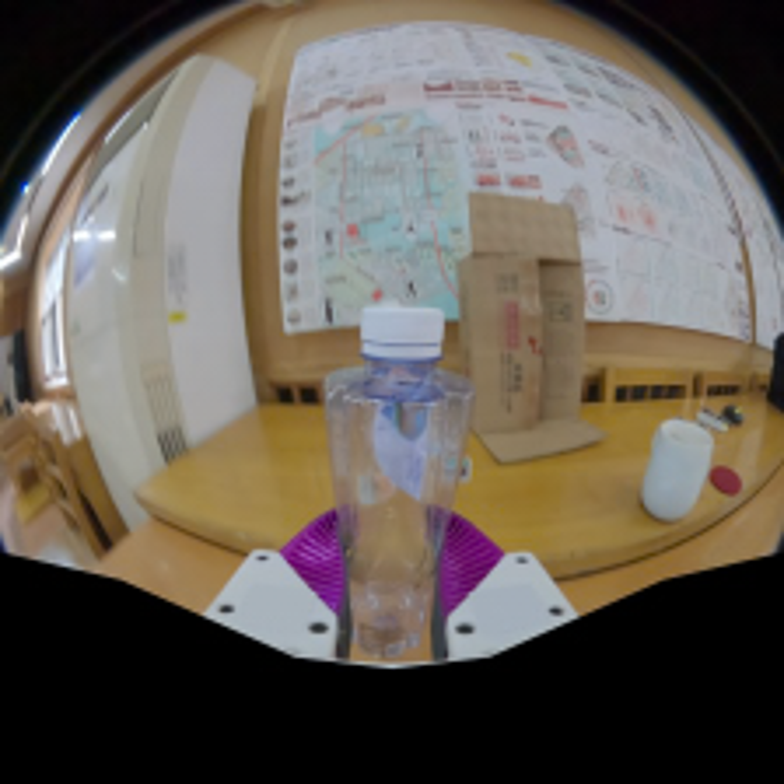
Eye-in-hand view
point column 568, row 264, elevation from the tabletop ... 30 cm
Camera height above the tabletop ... 22 cm
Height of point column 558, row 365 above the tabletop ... 11 cm
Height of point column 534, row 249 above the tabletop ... 31 cm
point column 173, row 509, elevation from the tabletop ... 0 cm
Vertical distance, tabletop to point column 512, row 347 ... 15 cm
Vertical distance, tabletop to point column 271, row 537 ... 0 cm
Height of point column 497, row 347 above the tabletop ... 15 cm
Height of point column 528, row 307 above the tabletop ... 22 cm
